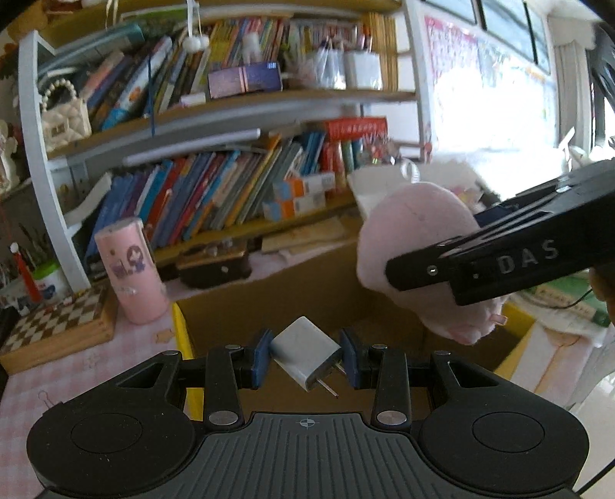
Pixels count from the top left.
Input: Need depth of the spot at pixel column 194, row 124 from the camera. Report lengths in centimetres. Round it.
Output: 56 cm
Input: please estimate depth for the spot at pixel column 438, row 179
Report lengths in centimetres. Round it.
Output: 59 cm
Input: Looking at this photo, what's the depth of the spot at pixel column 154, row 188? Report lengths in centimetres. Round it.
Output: 54 cm
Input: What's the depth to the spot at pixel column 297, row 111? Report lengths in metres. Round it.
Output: 0.73 m
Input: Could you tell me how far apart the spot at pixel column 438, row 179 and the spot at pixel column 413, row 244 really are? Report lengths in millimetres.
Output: 532 mm
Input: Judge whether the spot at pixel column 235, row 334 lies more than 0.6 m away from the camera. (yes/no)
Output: no
